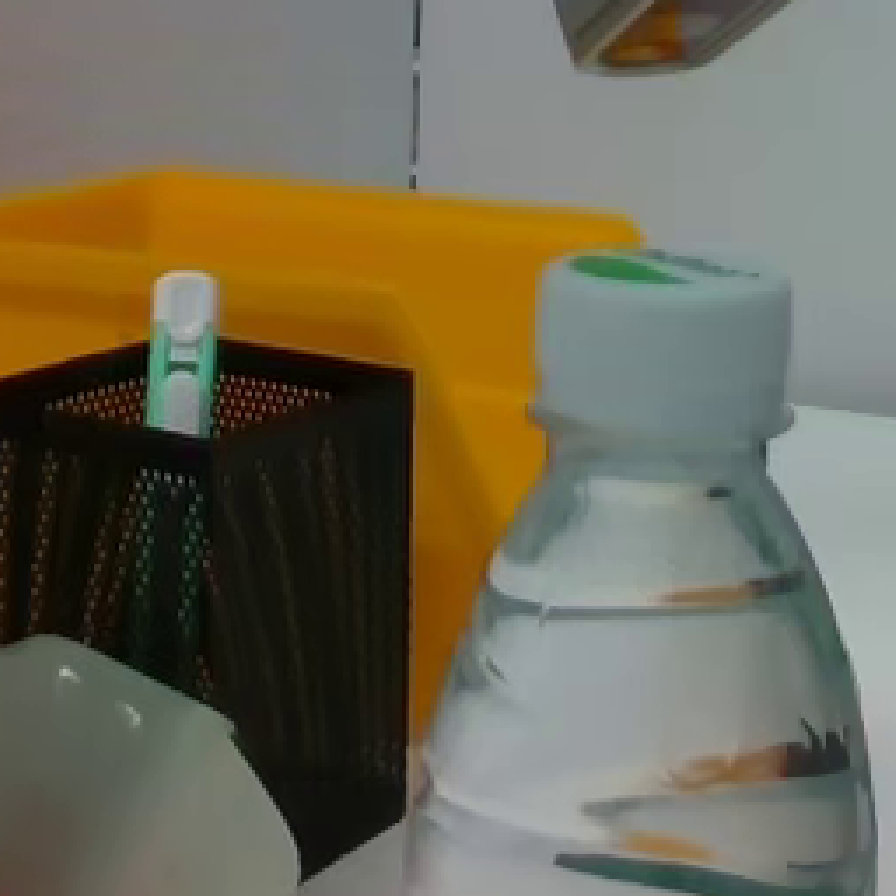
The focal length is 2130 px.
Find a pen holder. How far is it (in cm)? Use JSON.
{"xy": [236, 561], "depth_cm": 44.3}
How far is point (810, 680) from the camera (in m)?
0.260
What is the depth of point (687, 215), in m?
0.946
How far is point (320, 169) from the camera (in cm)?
89.8
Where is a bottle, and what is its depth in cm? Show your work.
Location: (642, 824)
Edges: (467, 638), (838, 638)
Apparent size = 838 − 467 = 371 px
Real size ≈ 4.6 cm
Distance = focal length × real size / apparent size = 2130 × 4.6 / 371 = 26.4 cm
